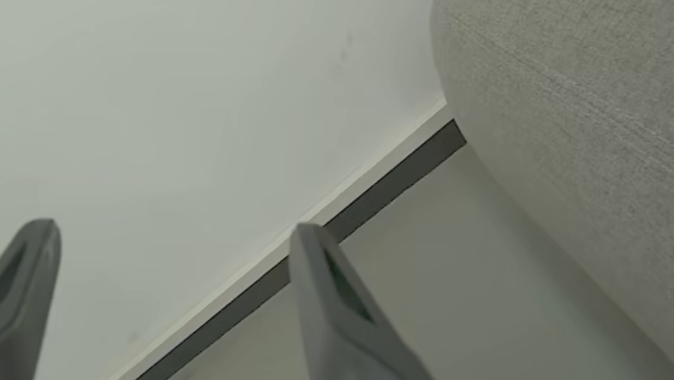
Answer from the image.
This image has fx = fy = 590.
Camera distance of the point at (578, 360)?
22.5in
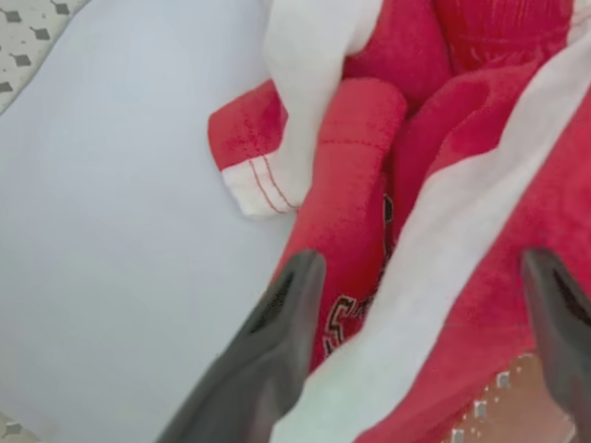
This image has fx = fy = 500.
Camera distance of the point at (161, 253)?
8.9in
